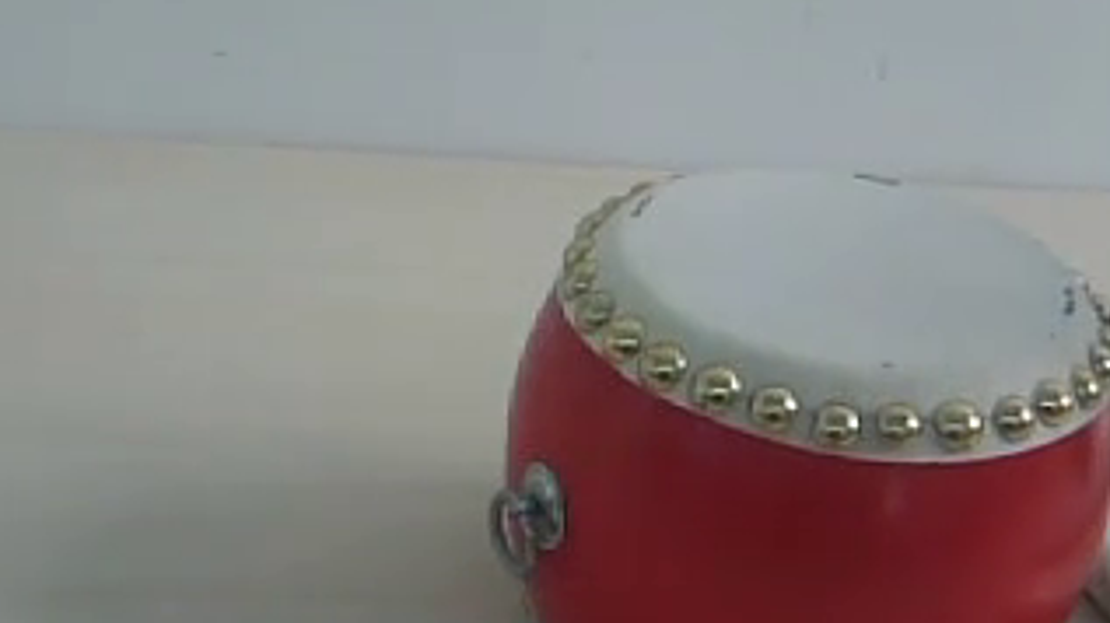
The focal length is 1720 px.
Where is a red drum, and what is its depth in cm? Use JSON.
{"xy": [814, 474], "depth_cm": 34.1}
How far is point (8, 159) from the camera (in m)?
0.649
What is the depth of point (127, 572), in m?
0.445
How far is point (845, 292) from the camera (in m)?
0.370
